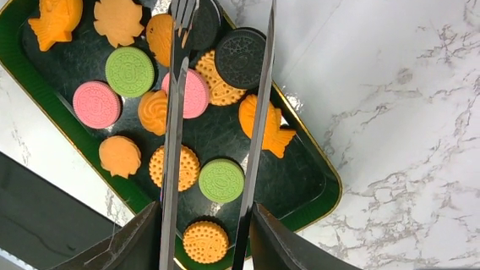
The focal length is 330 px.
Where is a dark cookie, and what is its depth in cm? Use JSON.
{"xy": [240, 50], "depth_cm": 25.0}
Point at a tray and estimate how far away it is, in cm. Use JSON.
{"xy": [298, 186], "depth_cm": 31.8}
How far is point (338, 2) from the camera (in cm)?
26.1
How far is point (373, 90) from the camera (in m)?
0.282
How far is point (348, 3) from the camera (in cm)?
26.1
